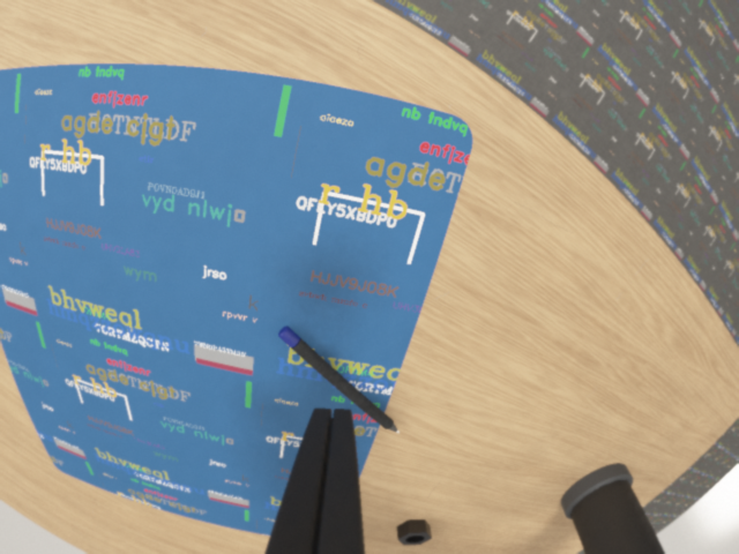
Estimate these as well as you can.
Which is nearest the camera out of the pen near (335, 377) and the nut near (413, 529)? pen
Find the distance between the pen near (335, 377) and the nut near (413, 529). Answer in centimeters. 22
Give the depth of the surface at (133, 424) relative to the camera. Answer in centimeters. 27
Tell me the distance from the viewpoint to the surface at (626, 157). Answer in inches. 40
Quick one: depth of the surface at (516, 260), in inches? 9
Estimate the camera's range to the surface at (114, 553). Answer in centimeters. 43
